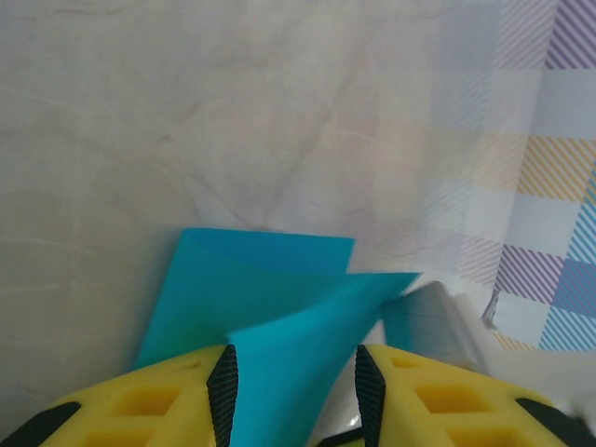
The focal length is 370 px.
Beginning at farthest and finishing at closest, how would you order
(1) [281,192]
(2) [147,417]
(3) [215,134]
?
(1) [281,192]
(3) [215,134]
(2) [147,417]

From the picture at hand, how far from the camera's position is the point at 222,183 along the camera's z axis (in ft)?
0.301

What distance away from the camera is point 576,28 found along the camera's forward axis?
0.461 meters

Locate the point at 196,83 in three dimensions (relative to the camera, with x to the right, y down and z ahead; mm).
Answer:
(-21, -31, 79)

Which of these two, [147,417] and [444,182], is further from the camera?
[444,182]

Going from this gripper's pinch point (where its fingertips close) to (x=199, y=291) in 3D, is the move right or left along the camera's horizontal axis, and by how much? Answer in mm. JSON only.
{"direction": "left", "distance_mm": 24}

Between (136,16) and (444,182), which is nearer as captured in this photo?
(136,16)

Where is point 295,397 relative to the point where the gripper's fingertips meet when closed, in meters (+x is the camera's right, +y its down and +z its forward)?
(0.000, 0.033, 0.051)

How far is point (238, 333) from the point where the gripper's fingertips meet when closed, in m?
0.020

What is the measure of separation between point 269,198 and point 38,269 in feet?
0.195

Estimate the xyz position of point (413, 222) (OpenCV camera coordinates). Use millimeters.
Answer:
(68, -1, 207)

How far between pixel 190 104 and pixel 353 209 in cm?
8.6

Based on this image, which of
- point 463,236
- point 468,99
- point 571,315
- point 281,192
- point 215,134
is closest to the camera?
point 215,134

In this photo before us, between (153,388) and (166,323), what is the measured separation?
0.020m

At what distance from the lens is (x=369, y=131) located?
0.143 meters

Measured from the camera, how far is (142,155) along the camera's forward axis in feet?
0.241

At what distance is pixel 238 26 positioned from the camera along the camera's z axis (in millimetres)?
84

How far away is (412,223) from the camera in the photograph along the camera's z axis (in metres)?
0.207

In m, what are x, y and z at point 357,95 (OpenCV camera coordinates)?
(0.023, -0.046, 0.130)

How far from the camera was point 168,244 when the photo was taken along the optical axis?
83 mm

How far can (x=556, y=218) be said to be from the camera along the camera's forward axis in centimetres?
54.1

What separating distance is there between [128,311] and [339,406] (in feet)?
0.465

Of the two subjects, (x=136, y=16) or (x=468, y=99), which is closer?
(x=136, y=16)

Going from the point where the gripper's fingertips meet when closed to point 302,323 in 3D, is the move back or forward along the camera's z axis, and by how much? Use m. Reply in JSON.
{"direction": "forward", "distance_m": 0.032}

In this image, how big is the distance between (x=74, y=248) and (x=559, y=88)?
24.08 inches

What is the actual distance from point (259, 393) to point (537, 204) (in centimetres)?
58.0

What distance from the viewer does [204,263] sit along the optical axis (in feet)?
0.298
